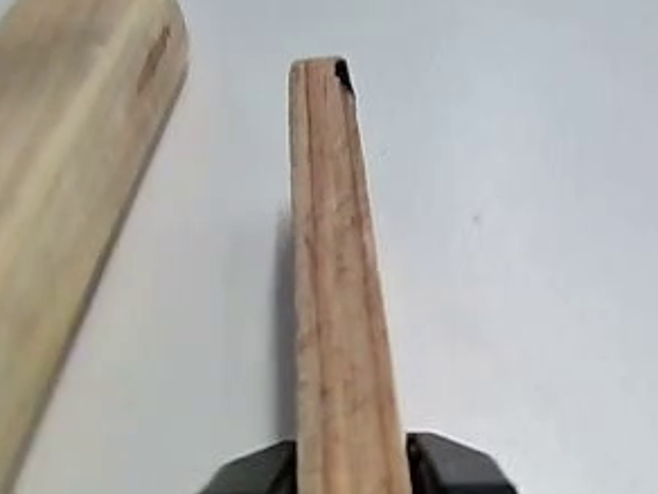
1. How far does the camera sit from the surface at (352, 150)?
118 millimetres
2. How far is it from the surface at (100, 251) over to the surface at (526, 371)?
82 millimetres
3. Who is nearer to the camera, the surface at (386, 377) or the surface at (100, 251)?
the surface at (386, 377)
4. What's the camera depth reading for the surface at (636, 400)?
107 millimetres
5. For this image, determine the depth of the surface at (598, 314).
120 millimetres
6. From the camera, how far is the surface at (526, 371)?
113 millimetres
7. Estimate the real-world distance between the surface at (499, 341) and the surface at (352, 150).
41 millimetres
